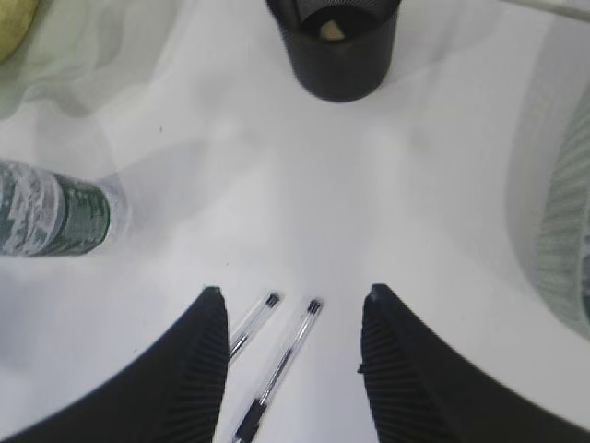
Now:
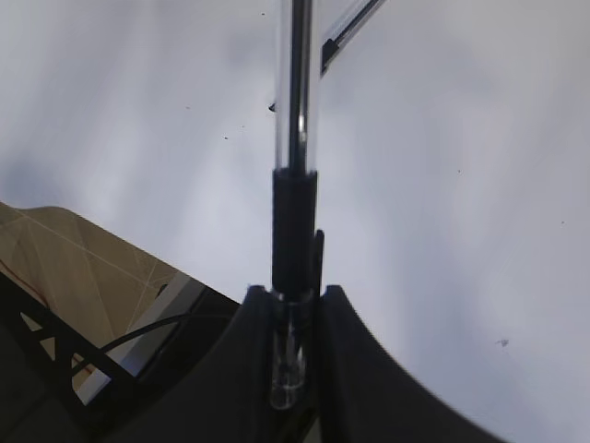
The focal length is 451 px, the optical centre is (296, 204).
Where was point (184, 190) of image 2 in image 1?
out of view
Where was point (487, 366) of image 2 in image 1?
out of view
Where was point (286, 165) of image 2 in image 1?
moved
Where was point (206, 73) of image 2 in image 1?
hidden
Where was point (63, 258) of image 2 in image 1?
out of view
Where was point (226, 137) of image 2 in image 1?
out of view
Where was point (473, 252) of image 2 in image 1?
out of view
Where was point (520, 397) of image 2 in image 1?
out of view
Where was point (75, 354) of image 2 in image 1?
out of view
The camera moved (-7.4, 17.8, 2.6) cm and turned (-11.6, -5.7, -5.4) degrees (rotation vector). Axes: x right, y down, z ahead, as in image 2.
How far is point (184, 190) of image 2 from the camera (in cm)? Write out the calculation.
Match in image 1: out of view, so can't triangulate
Estimated depth ≈ 37.5 cm
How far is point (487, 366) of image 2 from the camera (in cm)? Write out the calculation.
Match in image 1: out of view, so can't triangulate
Estimated depth ≈ 33.0 cm
